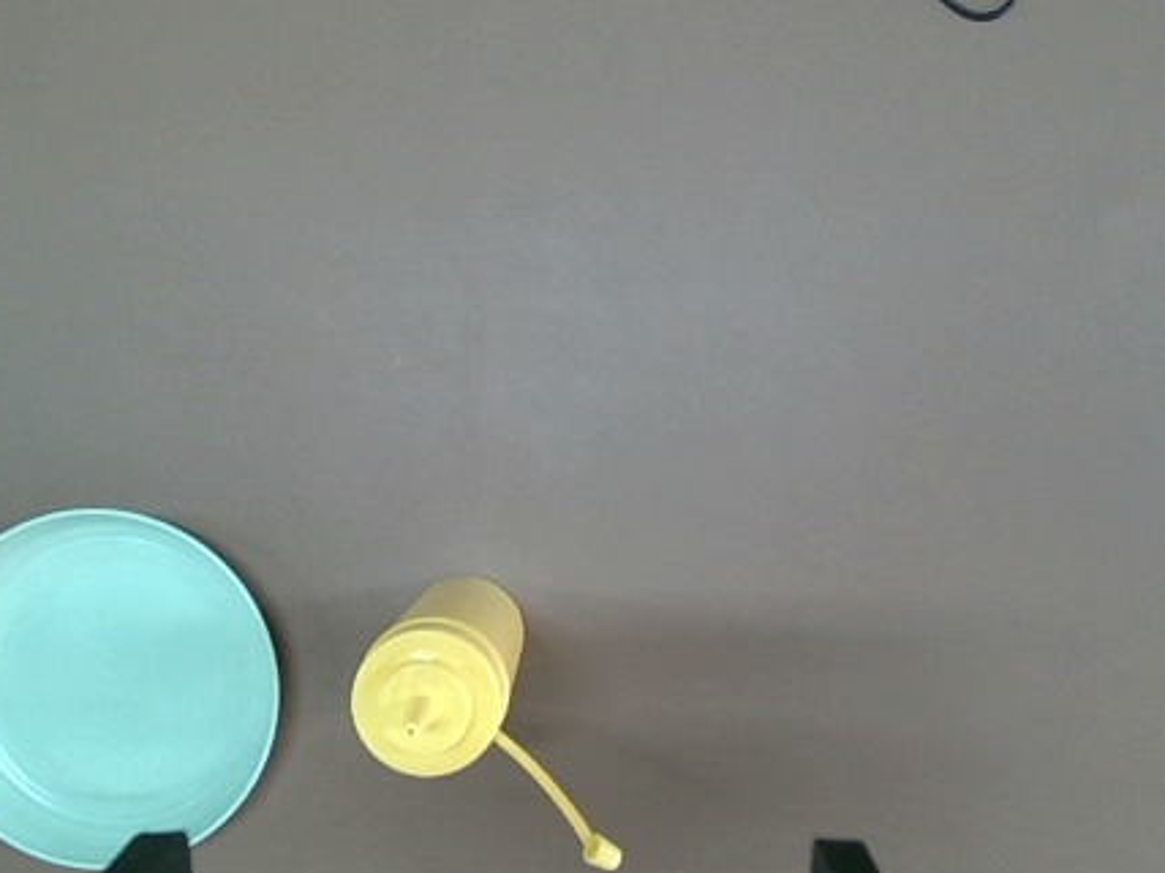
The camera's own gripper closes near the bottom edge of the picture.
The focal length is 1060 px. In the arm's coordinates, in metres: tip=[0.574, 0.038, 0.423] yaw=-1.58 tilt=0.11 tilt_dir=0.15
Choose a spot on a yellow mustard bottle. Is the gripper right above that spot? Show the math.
Yellow mustard bottle: at (442, 678)
Where the gripper would land: (568, 582)
Error right in the image ≈ -0.047 m
Error up in the image ≈ -0.020 m
Image right, in the arm's axes = (cos(yaw), sin(yaw)) = (cos(-1.58), sin(-1.58)) = (-0.009, -1.000)
Image up, in the arm's axes = (-sin(yaw), cos(yaw)) = (1.000, -0.009)
Move = error right * image right + error up * image up = -0.047 * (-0.009, -1.000) + (-0.020) * (1.000, -0.009) = (-0.020, 0.047) m
New position = tip + move = (0.574, 0.038) + (-0.020, 0.047) = (0.554, 0.085) m
Distance to move = sqrt((-0.020)^2 + 0.047^2) = 0.051 m
Lined up (within 0.02 m)? 0.051 >= 0.02, so no
